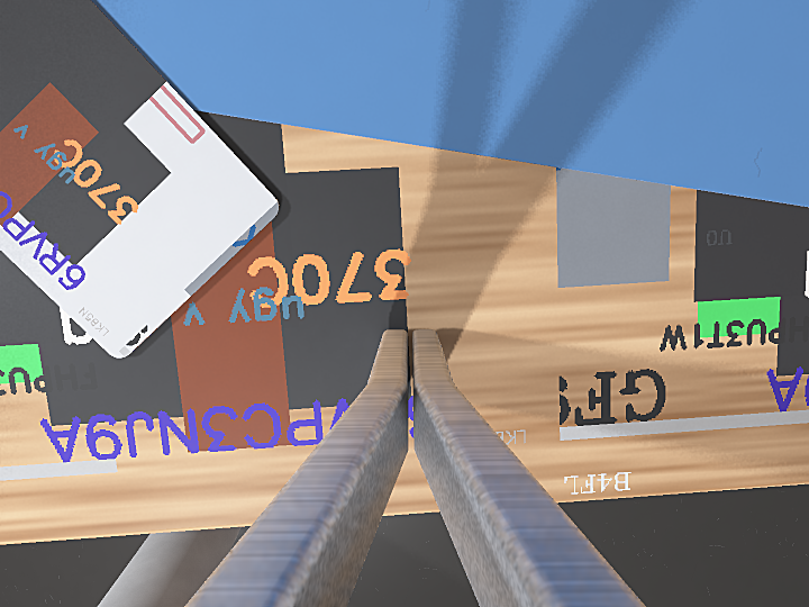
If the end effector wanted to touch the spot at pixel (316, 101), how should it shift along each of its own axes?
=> left by 21 millimeters / up by 59 millimeters / forward by 9 millimeters
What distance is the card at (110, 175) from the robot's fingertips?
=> 80 millimeters
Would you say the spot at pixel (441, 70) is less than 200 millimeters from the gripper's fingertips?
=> yes
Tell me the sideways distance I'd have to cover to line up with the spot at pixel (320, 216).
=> left by 21 millimeters
